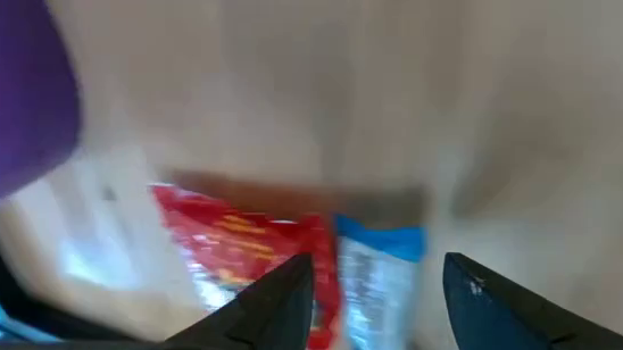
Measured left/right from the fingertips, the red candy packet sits 5.2 cm left.
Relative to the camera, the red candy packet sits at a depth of 13.7 cm.
